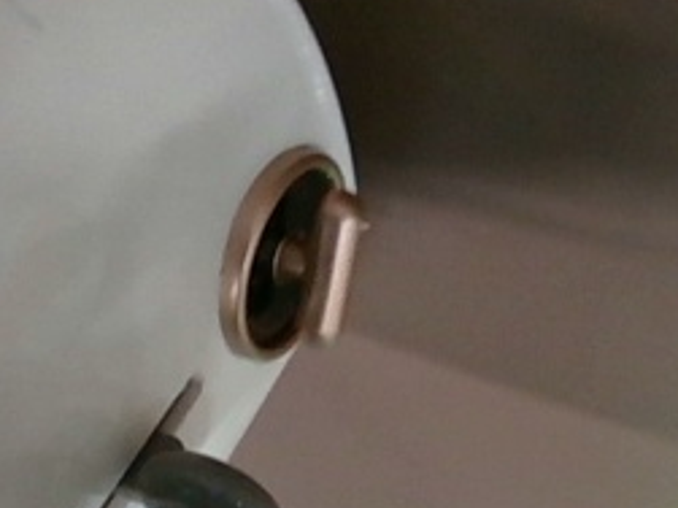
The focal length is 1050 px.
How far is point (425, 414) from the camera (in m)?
0.311
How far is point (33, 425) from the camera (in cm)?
14.2
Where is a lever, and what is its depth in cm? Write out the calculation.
Position in the image: (333, 274)
Endpoints: (266, 358), (317, 150)
Apparent size = √((317 − 266)² + (358 − 150)²) = 214 px
Real size ≈ 3.7 cm
Distance from the camera = focal length × real size ÷ apparent size = 1050 × 3.7 ÷ 214 = 18.2 cm
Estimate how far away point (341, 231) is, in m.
0.181
